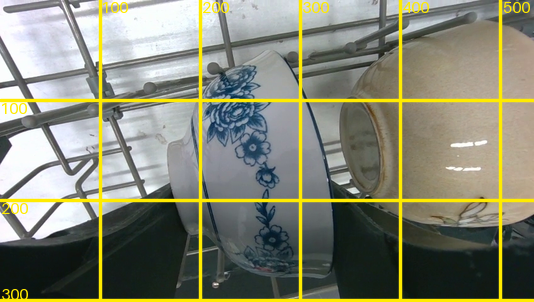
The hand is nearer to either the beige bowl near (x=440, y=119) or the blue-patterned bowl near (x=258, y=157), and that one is the blue-patterned bowl.
